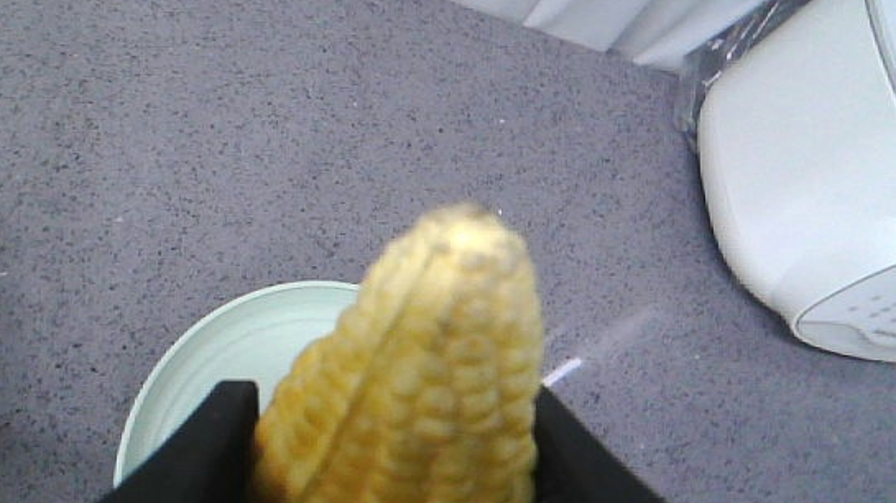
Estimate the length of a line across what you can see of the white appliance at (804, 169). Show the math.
Real span ≈ 20.6 cm
Opposite edges: (804, 7), (804, 341)
Span in the image = 341 - 7 = 334 px
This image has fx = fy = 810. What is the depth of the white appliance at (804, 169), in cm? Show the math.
Distance = focal length * real span / span in the image = 810 * 20.6 / 334 = 50.0 cm
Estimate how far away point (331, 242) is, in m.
0.462
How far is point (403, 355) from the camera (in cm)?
8.9
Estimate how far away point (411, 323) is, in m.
0.088
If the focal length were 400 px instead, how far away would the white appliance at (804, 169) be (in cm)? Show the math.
Distance = focal length * real span / span in the image = 400 * 20.6 / 334 = 24.7 cm
